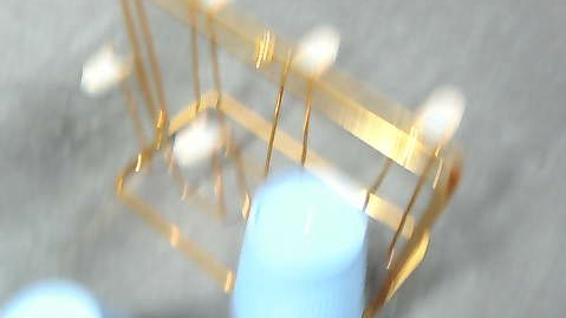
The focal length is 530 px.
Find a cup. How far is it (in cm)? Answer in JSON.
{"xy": [298, 297], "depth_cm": 25.2}
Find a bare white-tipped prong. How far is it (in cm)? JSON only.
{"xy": [104, 70], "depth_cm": 30.6}
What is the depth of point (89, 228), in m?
0.431
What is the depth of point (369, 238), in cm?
40.5
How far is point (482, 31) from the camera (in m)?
0.485
